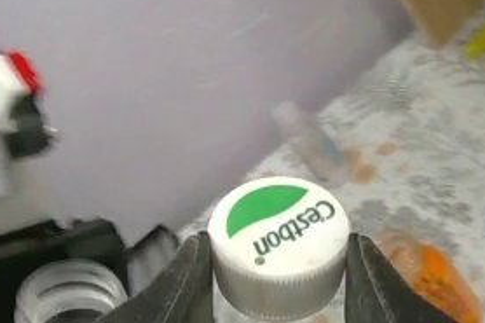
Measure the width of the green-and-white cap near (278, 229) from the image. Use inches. 1.0 in
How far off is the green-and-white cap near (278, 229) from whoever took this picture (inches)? 5.5 in
